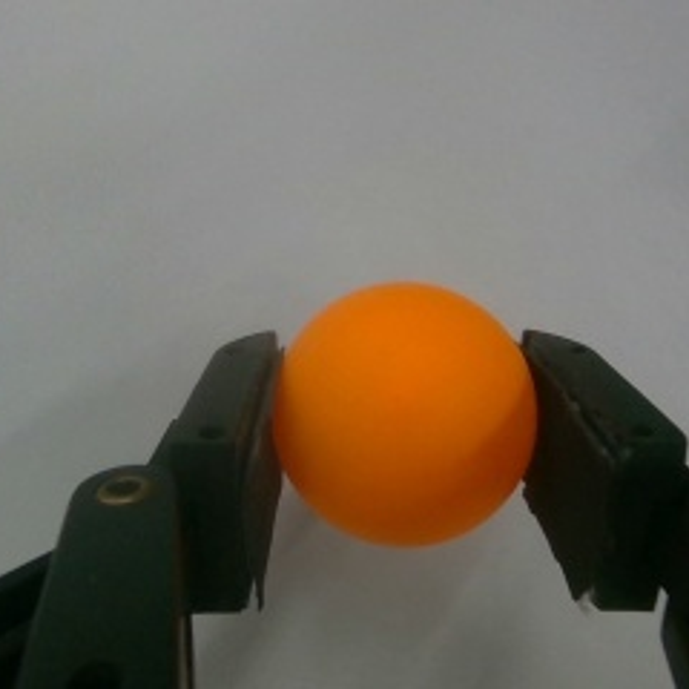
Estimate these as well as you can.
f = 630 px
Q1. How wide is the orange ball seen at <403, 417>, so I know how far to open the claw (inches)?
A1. My estimate is 1.4 inches.

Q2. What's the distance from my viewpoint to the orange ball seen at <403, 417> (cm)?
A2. 6.9 centimeters or so.

